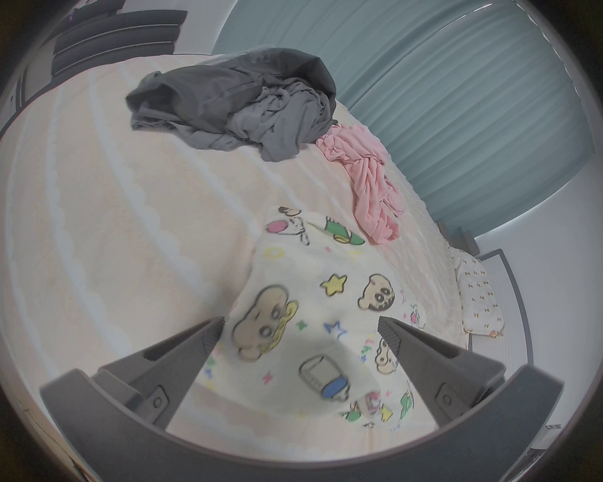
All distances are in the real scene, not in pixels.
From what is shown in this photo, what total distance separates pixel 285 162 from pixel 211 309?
22.3 cm

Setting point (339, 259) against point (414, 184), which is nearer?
point (339, 259)

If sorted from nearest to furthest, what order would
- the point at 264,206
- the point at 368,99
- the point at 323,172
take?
the point at 264,206 → the point at 323,172 → the point at 368,99

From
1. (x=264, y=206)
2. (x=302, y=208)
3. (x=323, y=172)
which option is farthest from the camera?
(x=323, y=172)

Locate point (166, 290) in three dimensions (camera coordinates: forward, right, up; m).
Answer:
(0.097, -0.099, -0.037)

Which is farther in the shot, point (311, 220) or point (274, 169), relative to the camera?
point (274, 169)

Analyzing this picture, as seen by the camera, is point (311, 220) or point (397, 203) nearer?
point (311, 220)

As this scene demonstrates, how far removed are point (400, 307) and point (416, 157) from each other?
1.398m

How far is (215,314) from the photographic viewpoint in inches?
4.39

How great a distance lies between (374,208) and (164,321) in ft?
1.008

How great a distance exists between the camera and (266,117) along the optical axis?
0.187m

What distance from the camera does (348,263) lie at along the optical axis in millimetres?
142

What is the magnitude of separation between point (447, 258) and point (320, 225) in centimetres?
112.7

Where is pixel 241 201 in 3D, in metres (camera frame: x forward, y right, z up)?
(0.168, -0.063, 0.042)

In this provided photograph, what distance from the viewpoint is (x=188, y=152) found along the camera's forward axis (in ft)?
0.493

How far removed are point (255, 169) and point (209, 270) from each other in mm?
141

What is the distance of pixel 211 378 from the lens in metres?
0.086

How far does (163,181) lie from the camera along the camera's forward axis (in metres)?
0.123

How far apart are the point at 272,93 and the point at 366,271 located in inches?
10.25

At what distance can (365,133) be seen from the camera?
0.317m

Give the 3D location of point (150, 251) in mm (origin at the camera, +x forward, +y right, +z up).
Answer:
(99, -117, -8)

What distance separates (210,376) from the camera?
0.283ft

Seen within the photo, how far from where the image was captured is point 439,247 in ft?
2.452
